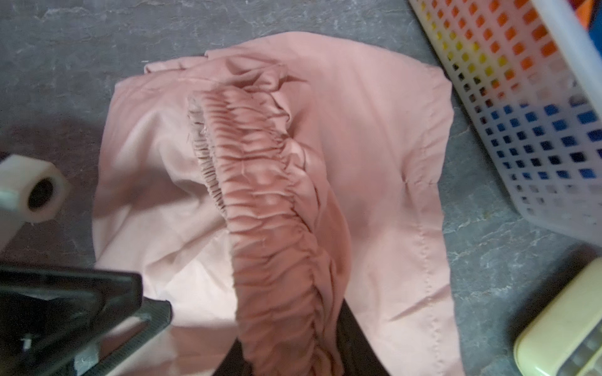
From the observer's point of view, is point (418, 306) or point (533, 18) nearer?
point (533, 18)

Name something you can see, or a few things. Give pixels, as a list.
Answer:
- gathered waistband (260, 195)

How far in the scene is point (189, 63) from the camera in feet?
0.636

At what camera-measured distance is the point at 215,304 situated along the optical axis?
0.166 metres

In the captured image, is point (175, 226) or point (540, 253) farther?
point (540, 253)

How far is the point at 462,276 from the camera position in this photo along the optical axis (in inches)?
7.53

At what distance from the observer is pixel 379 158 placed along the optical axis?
19.1 cm

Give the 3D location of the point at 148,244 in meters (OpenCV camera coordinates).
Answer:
(-0.116, 0.045, 0.166)

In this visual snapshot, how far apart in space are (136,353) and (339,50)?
0.958 ft

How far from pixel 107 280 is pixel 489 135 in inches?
11.11

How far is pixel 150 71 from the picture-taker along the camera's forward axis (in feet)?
0.639

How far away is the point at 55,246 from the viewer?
17.3 cm

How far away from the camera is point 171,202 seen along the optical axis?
0.170 meters

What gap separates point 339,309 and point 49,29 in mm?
327

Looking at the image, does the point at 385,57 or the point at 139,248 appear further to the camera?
the point at 385,57

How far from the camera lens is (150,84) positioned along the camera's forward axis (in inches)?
7.29

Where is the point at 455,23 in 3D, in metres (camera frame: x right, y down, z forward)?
(0.130, -0.122, 0.172)

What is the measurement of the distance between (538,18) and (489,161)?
0.124 metres
